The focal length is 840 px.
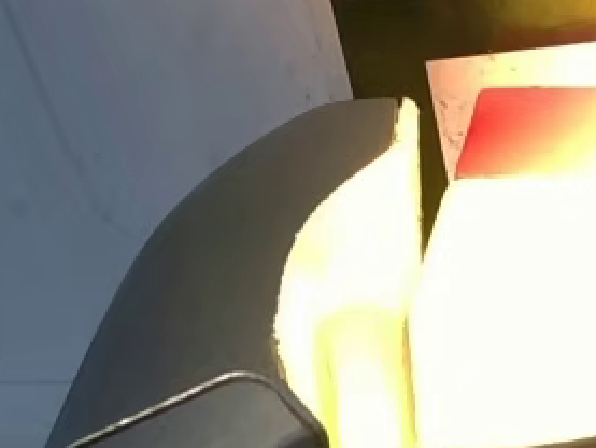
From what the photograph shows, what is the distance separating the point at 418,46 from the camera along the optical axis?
0.180m

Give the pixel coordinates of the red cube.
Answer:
(556, 126)

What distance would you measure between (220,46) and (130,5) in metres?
0.023

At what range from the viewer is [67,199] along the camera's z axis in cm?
23.4

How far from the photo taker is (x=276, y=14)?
186mm

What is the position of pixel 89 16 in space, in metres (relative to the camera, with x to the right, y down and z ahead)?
(-0.048, -0.049, 0.201)

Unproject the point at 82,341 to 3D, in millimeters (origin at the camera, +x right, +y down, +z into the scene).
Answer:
(-64, 35, 264)

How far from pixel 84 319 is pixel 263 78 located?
0.337 feet

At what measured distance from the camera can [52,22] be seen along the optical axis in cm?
20.5

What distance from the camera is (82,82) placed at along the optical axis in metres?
0.212

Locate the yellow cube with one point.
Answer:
(556, 304)

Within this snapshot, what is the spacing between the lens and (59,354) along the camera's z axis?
27.0 cm

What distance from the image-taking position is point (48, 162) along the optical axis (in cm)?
22.9

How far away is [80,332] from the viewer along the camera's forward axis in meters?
0.262
